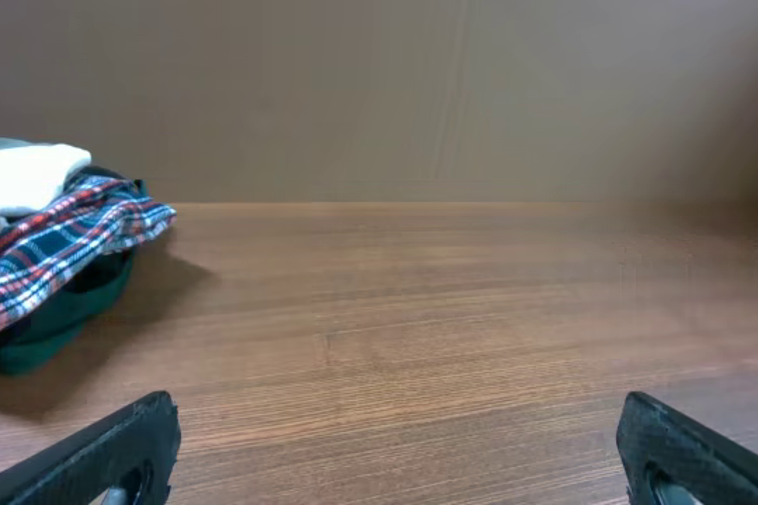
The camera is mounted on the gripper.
Q1. How far does the arm still need to advance before the fingertips are even with the striped fabric located at (100, 219), in centimeters? Reply in plain English.
A1. It's 25.4 cm.

Q2. On which side, left or right, of the fingers is the striped fabric located at (100, 219)? Reply in plain English.
A2. Left for the striped fabric located at (100, 219).

